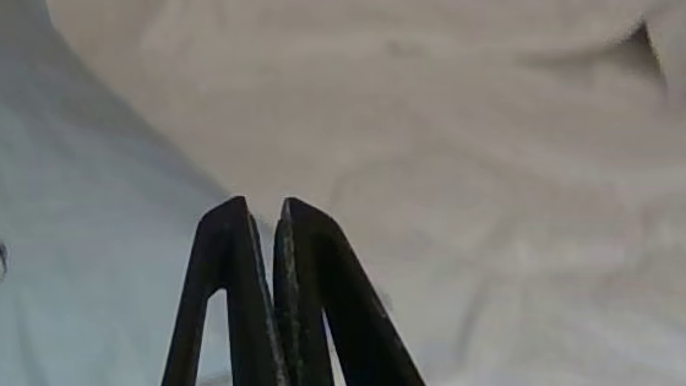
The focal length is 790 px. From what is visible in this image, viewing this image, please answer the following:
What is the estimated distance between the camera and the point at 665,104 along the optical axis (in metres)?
1.007

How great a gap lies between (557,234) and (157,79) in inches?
18.28

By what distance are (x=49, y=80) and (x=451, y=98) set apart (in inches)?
20.22

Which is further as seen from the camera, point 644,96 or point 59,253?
point 644,96

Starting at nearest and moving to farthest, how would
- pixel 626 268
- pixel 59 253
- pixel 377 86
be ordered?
pixel 59 253
pixel 626 268
pixel 377 86

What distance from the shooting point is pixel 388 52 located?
1022 mm

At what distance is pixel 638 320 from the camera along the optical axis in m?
0.683

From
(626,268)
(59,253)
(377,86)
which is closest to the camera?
(59,253)

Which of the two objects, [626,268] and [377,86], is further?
[377,86]

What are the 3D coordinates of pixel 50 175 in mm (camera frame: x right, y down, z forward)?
(-182, -11, 476)

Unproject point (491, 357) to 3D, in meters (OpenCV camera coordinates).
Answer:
(0.109, 0.125, 0.613)

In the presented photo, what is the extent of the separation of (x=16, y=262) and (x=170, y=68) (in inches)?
20.74

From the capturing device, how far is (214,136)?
82.5 cm

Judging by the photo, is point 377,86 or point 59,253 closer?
point 59,253

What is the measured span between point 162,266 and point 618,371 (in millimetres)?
365

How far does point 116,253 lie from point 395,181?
395 millimetres

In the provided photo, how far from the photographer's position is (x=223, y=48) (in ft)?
3.151

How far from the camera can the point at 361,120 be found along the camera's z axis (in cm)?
89.4

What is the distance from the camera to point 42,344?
42.4cm

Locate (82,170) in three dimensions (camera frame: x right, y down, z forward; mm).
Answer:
(-164, -14, 484)

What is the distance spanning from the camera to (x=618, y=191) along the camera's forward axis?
33.23 inches

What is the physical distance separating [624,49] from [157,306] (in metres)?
0.825

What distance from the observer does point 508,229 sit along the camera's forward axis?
764mm
